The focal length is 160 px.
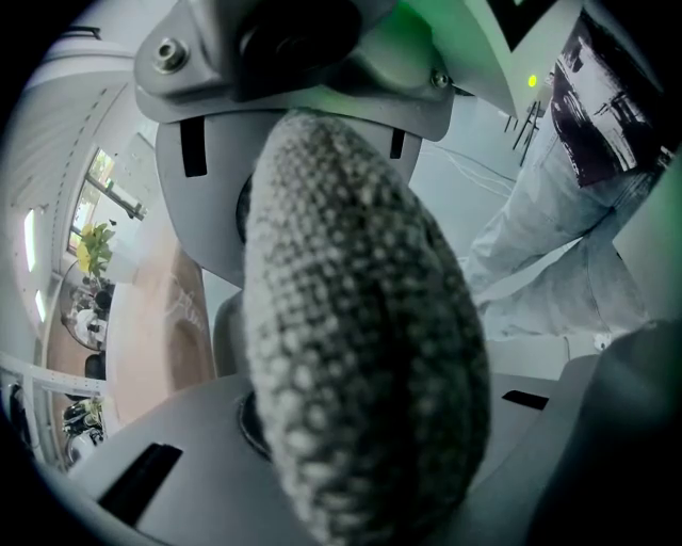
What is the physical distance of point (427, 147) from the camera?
47.55 inches

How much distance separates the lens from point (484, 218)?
2.743 feet

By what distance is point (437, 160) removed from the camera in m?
1.111

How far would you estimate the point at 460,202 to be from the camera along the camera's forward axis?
91.4 cm

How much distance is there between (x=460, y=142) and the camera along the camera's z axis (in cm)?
116.5

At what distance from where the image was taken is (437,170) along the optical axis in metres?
1.066
